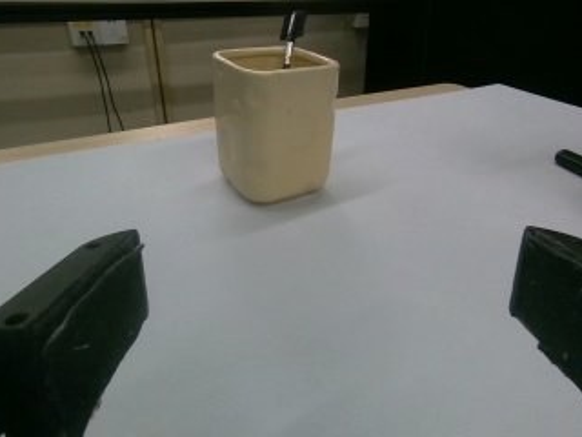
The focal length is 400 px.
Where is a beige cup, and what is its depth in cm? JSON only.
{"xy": [273, 102], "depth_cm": 27.8}
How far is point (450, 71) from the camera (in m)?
1.41
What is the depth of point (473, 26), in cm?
126.8
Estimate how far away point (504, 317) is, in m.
0.23
